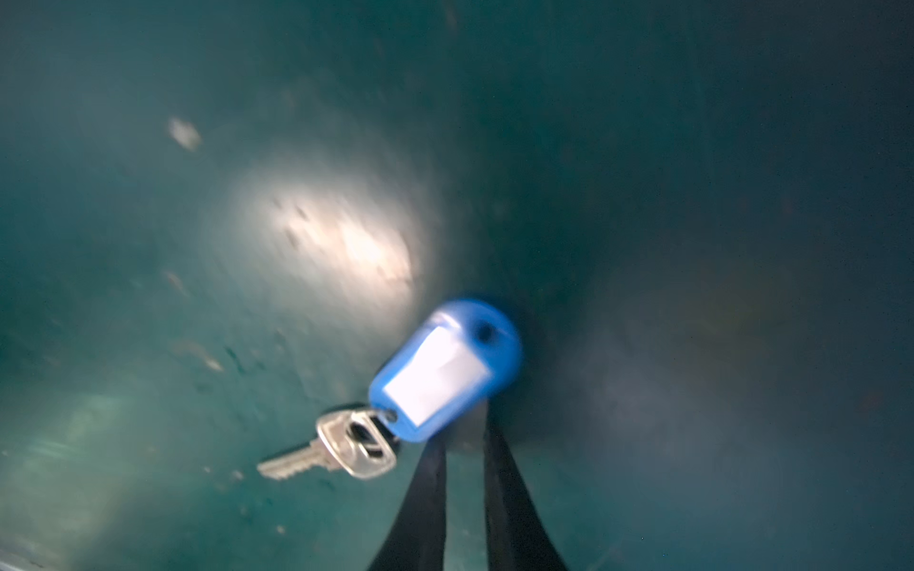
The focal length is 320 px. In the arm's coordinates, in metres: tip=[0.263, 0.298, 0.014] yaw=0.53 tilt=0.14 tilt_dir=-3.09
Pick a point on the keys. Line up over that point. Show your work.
Keys: pixel (438, 379)
Going straight down, the gripper lands at: (456, 437)
Gap right in the image ≈ -0.004 m
Gap up in the image ≈ 0.028 m
Image right, in the arm's axes = (cos(yaw), sin(yaw)) = (cos(0.53), sin(0.53)) = (0.863, 0.506)
Image up, in the arm's axes = (-sin(yaw), cos(yaw)) = (-0.506, 0.863)
Move = gap right · image right + gap up · image up = -0.004 · (0.863, 0.506) + 0.028 · (-0.506, 0.863) = (-0.018, 0.022) m
Target = tip + move = (0.263, 0.298) + (-0.018, 0.022) = (0.245, 0.320) m
Distance to move = √((-0.018)² + 0.022²) = 0.028 m
Already lined up (within 0.02 m)? 0.028 ≥ 0.02, so no
